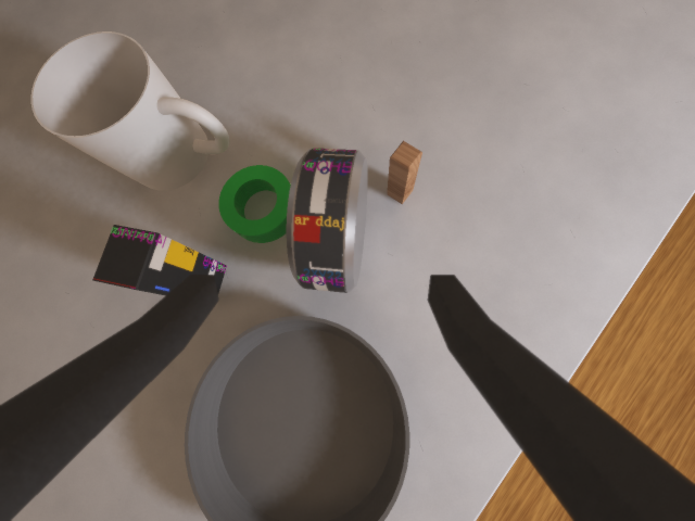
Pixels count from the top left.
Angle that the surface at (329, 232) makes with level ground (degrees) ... 26°
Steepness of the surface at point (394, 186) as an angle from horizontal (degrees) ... 90°
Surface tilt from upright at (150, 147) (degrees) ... 3°
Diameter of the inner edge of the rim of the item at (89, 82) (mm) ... 74 millimeters
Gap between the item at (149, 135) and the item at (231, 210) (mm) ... 18 millimeters
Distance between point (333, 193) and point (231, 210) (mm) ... 108 millimeters
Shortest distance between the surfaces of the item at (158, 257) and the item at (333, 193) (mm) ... 66 millimeters
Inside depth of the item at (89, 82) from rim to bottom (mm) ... 74 millimeters
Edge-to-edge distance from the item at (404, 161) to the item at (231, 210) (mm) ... 68 millimeters
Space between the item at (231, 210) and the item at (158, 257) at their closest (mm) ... 24 millimeters
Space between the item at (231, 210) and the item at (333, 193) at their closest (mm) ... 18 millimeters
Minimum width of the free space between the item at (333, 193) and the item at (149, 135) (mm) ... 68 millimeters
